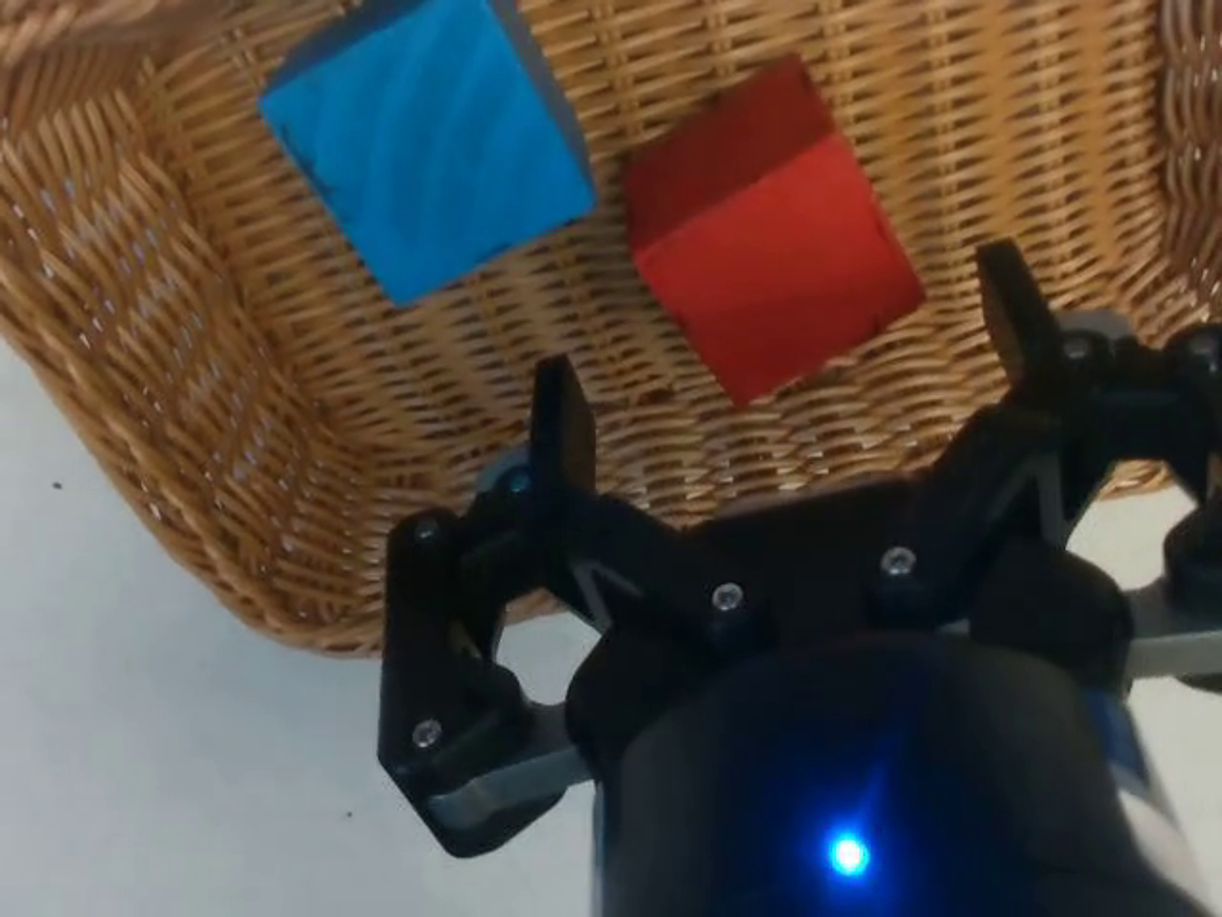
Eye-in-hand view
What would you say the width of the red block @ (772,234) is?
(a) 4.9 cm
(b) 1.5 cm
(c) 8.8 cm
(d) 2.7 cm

a

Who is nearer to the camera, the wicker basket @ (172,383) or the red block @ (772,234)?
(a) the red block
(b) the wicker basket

a

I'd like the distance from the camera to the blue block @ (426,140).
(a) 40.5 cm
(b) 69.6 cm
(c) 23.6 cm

c

